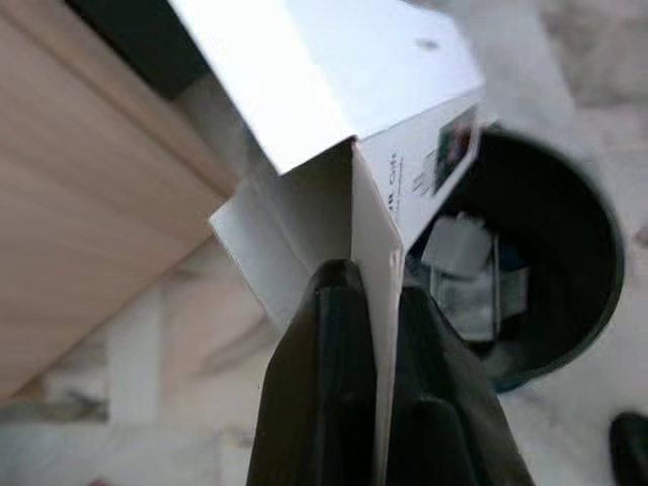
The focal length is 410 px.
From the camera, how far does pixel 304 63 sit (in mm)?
93

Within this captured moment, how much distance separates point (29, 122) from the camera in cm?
37.8

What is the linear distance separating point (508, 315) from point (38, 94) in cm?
67.5

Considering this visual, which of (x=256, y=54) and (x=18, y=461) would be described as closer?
(x=256, y=54)

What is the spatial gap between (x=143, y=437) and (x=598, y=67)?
1151 millimetres

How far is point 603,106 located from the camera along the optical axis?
78.3cm

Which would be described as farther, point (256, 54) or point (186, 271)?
point (186, 271)

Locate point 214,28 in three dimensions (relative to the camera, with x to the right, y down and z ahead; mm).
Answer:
(-22, -42, 81)

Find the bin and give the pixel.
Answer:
[552, 263]

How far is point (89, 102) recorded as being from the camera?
399mm

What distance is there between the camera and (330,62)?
0.100 metres

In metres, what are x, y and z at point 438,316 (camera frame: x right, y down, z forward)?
(0.019, 0.013, 0.067)

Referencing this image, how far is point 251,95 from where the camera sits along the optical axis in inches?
3.34

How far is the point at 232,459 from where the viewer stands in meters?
0.742

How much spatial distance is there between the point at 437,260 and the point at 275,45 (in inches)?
25.22

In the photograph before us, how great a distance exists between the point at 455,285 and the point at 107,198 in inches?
21.54

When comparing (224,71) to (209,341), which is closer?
(224,71)

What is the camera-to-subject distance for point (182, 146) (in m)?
0.527
